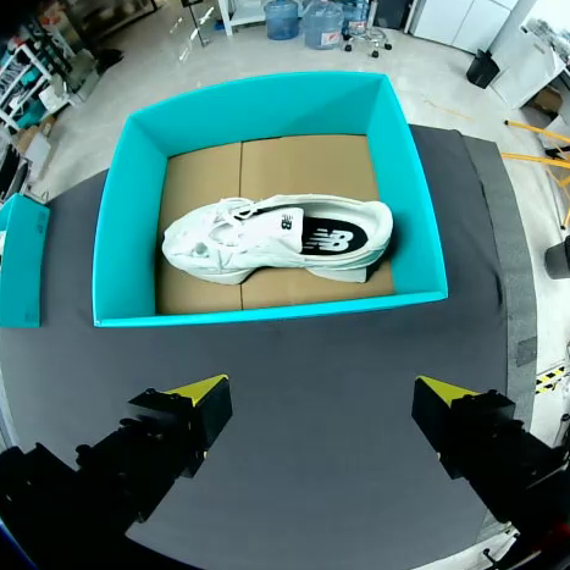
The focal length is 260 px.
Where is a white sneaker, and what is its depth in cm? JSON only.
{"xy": [276, 242], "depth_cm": 25.2}
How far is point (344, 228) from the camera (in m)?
0.307
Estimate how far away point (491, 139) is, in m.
1.293
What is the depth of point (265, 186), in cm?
35.9
